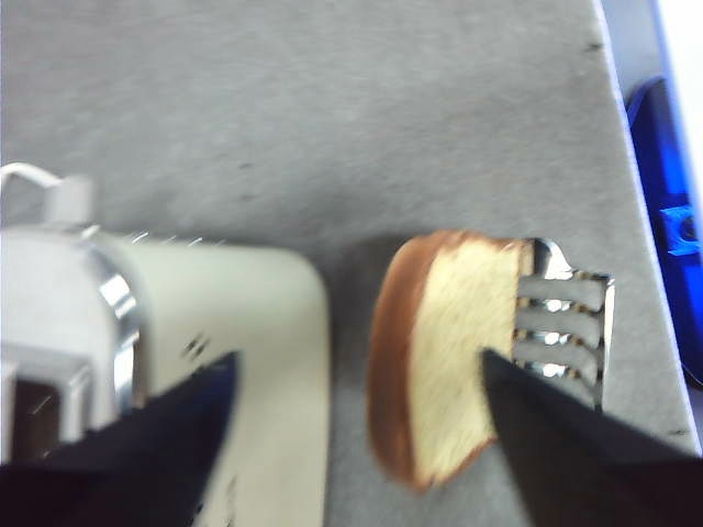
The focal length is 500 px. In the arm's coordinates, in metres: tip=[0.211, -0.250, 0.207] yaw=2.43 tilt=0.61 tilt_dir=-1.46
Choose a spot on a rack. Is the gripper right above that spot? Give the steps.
Rack: at (565, 318)
Going straight down, the gripper lands at: (359, 364)
Error right in the picture ≈ 0.034 m
Error up in the picture ≈ 0.000 m
Picture right, in the arm's axes = (cos(yaw), sin(yaw)) = (cos(2.43), sin(2.43)) = (-0.757, 0.653)
Picture up, in the arm's axes = (-sin(yaw), cos(yaw)) = (-0.653, -0.757)
Move = error right × picture right + error up × picture up = 0.034 × (-0.757, 0.653) + 0.000 × (-0.653, -0.757) = (-0.026, 0.022) m
Target = tip + move = (0.211, -0.250) + (-0.026, 0.022) = (0.185, -0.228) m
Distance to move = √((-0.026)² + 0.022²) = 0.034 m
Lined up (within 0.02 m)? 0.034 ≥ 0.02, so no
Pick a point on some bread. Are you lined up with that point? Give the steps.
Bread: at (449, 363)
Going straight down, the gripper lands at: (359, 364)
Error right in the picture ≈ -0.005 m, ignoring height (the point only appears right of the landing spot because of the viewpoint)
Error up in the picture ≈ -0.013 m
Picture right, in the arm's axes = (cos(yaw), sin(yaw)) = (cos(2.43), sin(2.43)) = (-0.757, 0.653)
Picture up, in the arm's axes = (-sin(yaw), cos(yaw)) = (-0.653, -0.757)
Move = error right × picture right + error up × picture up = -0.005 × (-0.757, 0.653) + (-0.013) × (-0.653, -0.757) = (0.012, 0.007) m
Target = tip + move = (0.211, -0.250) + (0.012, 0.007) = (0.223, -0.243) m
Distance to move = √(0.012² + 0.007²) = 0.014 m
Lined up (within 0.02 m)? 0.014 < 0.02, so yes
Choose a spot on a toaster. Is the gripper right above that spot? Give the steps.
Toaster: at (243, 331)
Going straight down, the gripper lands at: (359, 364)
Error right in the picture ≈ -0.103 m
Error up in the picture ≈ 0.000 m
Picture right, in the arm's axes = (cos(yaw), sin(yaw)) = (cos(2.43), sin(2.43)) = (-0.757, 0.653)
Picture up, in the arm's axes = (-sin(yaw), cos(yaw)) = (-0.653, -0.757)
Move = error right × picture right + error up × picture up = -0.103 × (-0.757, 0.653) + 0.000 × (-0.653, -0.757) = (0.078, -0.067) m
Target = tip + move = (0.211, -0.250) + (0.078, -0.067) = (0.289, -0.317) m
Distance to move = √(0.078² + (-0.067)²) = 0.103 m
Lined up (within 0.02 m)? 0.103 ≥ 0.02, so no
